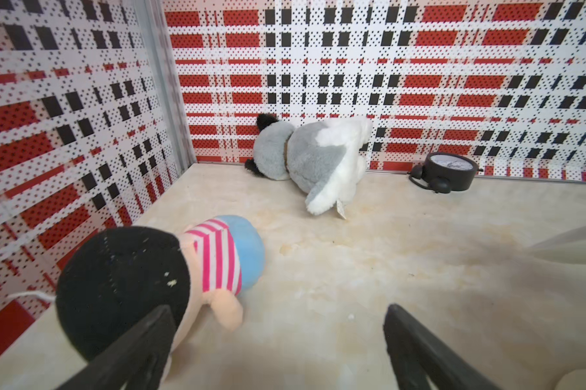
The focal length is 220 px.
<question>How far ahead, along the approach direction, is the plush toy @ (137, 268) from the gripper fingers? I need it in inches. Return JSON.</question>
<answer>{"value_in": 2.5}</answer>
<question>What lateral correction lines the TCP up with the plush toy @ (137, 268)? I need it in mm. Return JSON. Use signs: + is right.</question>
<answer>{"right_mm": -107}</answer>
